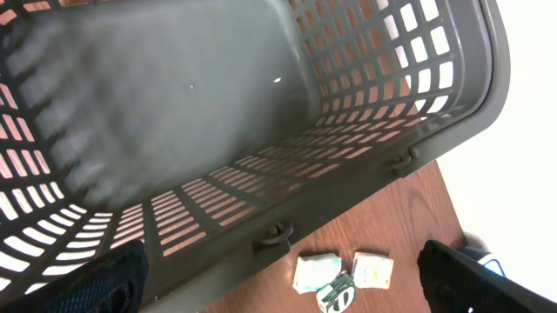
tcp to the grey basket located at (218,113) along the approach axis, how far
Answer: About 31.0 centimetres.
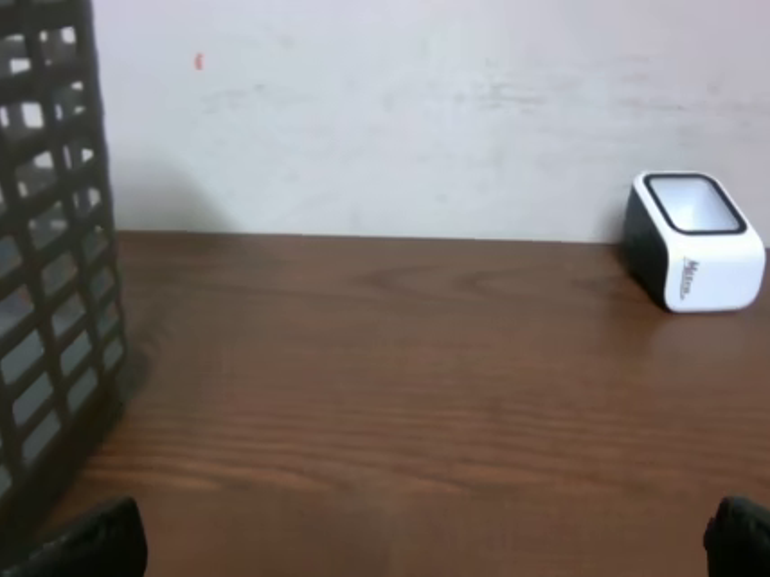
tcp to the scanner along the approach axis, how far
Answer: About 37.8 centimetres.
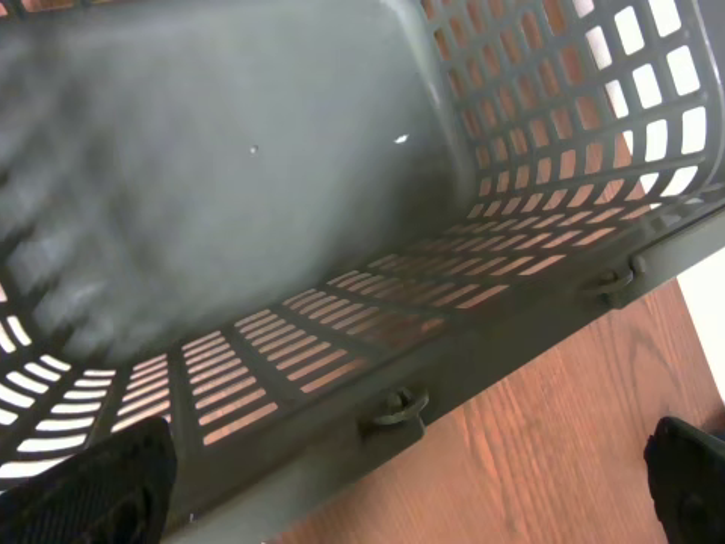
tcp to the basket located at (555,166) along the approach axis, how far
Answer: About 30.4 centimetres.
